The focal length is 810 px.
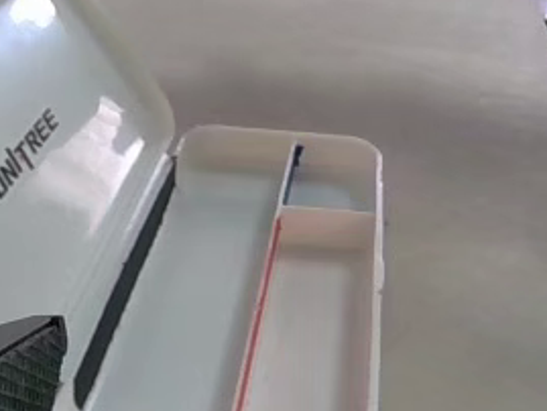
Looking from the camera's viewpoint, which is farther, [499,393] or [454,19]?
[454,19]

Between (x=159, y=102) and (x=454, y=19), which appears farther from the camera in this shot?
(x=454, y=19)

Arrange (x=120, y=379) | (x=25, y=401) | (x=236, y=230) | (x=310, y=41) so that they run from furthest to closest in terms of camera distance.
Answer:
(x=310, y=41)
(x=236, y=230)
(x=120, y=379)
(x=25, y=401)

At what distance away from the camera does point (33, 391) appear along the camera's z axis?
90 millimetres

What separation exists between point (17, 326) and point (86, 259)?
6.48 inches

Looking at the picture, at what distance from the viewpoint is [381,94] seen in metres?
0.435

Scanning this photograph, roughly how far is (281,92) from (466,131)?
0.097 meters

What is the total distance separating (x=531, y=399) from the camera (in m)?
0.244

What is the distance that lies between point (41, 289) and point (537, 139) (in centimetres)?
26.9

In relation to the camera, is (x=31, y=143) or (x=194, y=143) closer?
(x=31, y=143)

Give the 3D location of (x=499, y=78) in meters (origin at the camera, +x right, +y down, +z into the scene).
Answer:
(0.130, -0.072, 0.466)

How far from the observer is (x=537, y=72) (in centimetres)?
47.8

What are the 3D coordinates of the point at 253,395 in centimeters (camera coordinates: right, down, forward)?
(-0.6, 5.9, 24.1)

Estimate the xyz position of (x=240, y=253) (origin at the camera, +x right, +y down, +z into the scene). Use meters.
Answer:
(-0.013, 0.019, 0.303)

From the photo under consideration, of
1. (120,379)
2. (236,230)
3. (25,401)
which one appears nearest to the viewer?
(25,401)

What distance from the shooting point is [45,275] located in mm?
237

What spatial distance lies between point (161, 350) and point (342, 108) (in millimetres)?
199

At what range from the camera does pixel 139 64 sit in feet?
1.074

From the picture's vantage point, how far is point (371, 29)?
0.515m

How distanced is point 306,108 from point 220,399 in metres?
0.206

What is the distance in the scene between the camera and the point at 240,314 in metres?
0.273

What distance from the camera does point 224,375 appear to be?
9.77 inches

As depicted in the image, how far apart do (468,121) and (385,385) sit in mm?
205
